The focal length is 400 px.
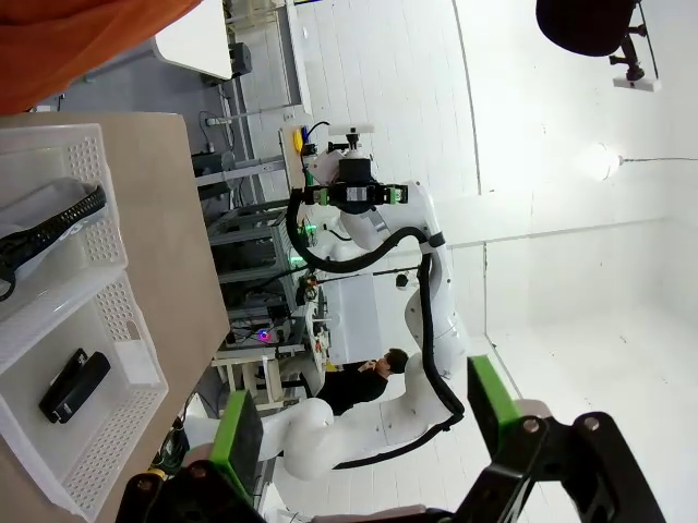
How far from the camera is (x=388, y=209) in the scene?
2.436ft

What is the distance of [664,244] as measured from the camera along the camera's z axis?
12.347ft

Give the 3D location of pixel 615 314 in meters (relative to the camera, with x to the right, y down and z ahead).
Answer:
(3.202, 0.566, 4.005)

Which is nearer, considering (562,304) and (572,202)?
(572,202)

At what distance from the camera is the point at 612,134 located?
3.419 metres

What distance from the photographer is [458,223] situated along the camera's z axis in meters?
3.933

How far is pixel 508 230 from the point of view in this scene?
3.914 m

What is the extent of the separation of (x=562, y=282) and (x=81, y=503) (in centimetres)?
462.8

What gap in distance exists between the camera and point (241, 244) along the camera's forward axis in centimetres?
274.1

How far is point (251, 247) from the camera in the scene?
108.19 inches

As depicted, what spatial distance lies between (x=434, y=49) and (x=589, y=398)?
3.556m

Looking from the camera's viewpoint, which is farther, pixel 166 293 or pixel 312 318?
pixel 312 318

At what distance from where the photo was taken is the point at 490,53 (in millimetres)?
3295

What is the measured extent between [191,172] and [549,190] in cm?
378.0

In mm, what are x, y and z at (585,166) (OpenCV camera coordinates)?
(2485, -1071, 3582)

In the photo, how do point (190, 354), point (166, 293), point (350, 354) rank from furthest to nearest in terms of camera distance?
1. point (350, 354)
2. point (190, 354)
3. point (166, 293)

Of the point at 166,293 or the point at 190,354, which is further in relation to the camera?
the point at 190,354

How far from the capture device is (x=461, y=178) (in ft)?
12.351

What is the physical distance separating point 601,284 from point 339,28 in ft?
13.159

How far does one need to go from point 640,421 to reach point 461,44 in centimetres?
379.1

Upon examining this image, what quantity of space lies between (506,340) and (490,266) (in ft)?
2.860

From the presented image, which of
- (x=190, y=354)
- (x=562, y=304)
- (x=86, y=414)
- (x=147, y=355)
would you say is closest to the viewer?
(x=86, y=414)

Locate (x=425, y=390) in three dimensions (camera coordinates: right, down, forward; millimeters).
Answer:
(164, 266, 818)
